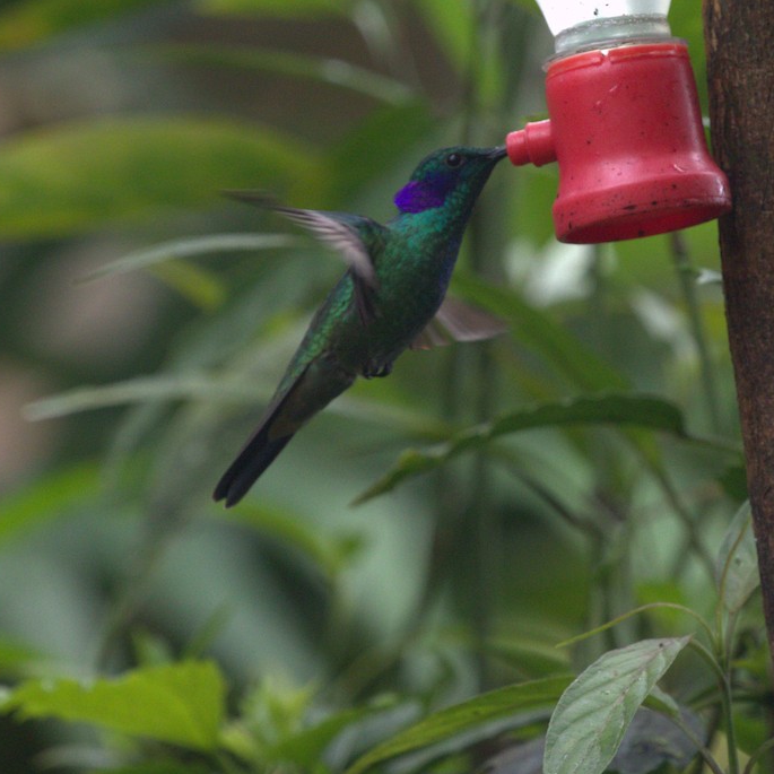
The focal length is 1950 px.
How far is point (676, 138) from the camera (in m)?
0.46
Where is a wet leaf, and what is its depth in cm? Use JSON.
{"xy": [531, 420], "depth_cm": 53.0}
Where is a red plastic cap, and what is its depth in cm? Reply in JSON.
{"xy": [625, 145], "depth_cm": 46.4}
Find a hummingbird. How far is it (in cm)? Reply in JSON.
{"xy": [375, 298], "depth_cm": 49.5}
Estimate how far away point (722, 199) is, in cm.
45.5
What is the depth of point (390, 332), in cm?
50.7
